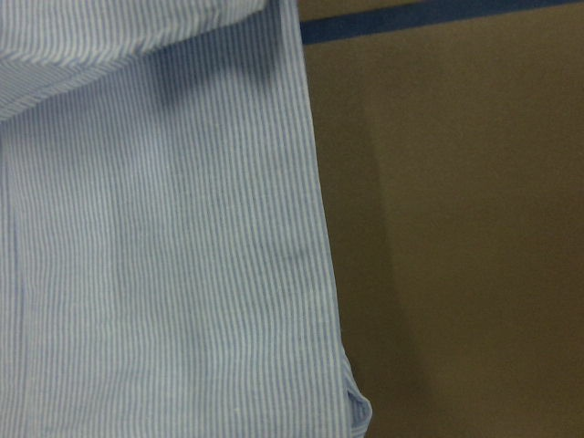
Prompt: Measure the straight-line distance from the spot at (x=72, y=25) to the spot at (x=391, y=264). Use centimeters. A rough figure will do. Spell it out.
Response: seventeen centimetres

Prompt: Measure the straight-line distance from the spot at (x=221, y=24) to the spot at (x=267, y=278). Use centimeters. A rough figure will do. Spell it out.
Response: eleven centimetres

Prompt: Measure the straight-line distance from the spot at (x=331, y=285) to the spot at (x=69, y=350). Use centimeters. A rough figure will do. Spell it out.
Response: thirteen centimetres

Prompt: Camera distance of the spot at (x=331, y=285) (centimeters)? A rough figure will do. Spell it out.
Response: seventeen centimetres

